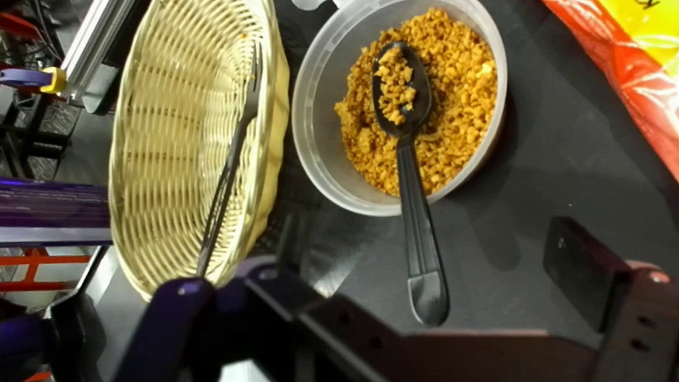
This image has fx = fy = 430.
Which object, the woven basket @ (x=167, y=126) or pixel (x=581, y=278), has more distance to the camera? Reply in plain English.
Probably the woven basket @ (x=167, y=126).
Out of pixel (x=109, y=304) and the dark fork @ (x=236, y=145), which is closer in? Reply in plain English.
The nearer one is the dark fork @ (x=236, y=145).
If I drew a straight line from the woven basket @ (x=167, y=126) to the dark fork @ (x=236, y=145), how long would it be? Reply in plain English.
roughly 0.080 m
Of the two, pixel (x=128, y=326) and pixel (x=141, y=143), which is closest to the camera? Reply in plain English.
Pixel (x=141, y=143) sits closer.
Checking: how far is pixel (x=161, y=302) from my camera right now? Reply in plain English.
Somewhere near 0.102 m.
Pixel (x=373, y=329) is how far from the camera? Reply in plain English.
0.087 m or so.
